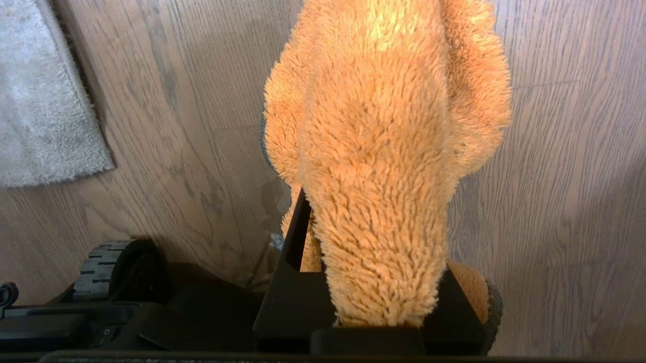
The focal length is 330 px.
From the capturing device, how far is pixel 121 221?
529mm

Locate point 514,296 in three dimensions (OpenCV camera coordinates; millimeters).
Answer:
(352, 217, 589)

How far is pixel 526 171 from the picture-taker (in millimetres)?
493

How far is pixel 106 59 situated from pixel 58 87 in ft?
0.25

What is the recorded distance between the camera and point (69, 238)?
1.786 ft

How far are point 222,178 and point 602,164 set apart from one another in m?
0.58

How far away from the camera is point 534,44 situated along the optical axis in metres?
0.42

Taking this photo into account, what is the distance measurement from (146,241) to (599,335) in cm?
85.6

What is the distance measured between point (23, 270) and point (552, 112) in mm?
902

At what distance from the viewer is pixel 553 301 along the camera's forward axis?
591 millimetres

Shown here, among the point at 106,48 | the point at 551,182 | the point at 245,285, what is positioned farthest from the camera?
the point at 245,285

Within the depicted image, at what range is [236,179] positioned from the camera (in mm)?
498

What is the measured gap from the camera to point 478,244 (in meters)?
0.55

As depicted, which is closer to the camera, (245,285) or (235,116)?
(235,116)

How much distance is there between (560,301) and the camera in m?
0.59

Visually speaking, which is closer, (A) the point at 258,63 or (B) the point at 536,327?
(A) the point at 258,63

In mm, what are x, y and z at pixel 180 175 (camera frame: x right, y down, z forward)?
(-217, -5, 497)
